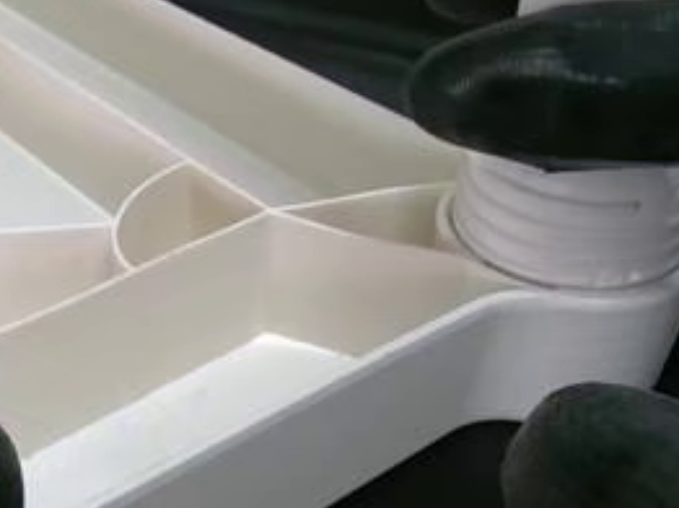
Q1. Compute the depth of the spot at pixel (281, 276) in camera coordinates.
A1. Roughly 17.2 centimeters

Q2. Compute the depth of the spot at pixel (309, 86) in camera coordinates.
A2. Roughly 21.9 centimeters

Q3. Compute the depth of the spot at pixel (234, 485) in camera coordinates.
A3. Roughly 13.5 centimeters

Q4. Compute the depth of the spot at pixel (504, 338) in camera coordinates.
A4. Roughly 15.9 centimeters

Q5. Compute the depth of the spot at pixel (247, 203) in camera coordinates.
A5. Roughly 17.5 centimeters

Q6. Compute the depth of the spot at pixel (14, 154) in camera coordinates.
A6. Roughly 23.5 centimeters

